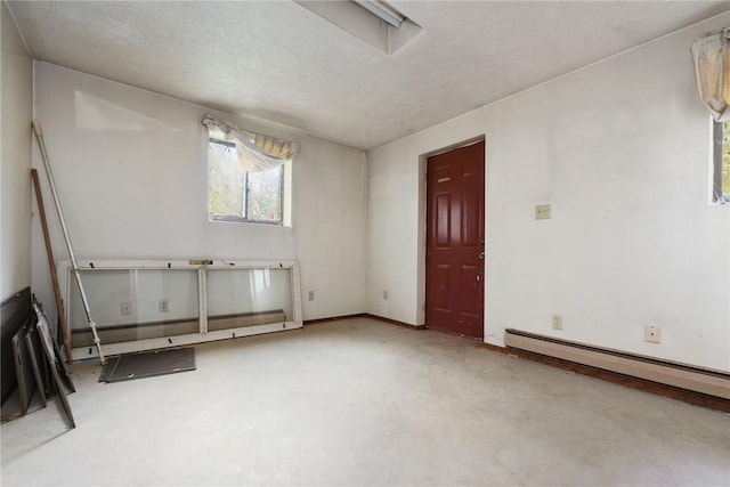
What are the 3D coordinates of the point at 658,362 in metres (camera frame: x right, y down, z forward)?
(1.91, 0.77, 2.03)

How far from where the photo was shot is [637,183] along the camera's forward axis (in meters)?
2.17

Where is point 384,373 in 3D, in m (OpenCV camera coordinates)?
(0.15, 0.97, 2.32)

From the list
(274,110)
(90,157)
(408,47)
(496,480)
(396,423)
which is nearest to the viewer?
(496,480)

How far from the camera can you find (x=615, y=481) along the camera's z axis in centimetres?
123

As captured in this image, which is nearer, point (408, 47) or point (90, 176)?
point (408, 47)

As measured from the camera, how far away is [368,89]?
2795mm

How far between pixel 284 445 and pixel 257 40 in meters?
2.46

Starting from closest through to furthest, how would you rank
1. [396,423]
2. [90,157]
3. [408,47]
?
[396,423] → [408,47] → [90,157]

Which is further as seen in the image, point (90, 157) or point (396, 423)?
point (90, 157)

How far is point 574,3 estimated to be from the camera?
179 centimetres

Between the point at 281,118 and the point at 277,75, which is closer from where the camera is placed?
the point at 277,75

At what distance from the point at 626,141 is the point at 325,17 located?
88.4 inches

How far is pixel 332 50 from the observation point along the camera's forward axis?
7.37 feet

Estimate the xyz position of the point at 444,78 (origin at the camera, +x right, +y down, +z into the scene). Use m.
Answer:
(0.66, -1.38, 2.60)

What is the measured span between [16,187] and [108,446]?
1875 millimetres

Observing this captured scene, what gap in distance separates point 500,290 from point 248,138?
306 centimetres

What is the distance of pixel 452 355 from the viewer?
2758mm

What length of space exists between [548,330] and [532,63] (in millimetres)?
2132

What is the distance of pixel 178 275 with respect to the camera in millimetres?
3062

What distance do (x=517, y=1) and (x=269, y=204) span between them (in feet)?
9.79

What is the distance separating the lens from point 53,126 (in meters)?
2.54

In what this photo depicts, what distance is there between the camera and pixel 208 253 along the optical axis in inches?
128
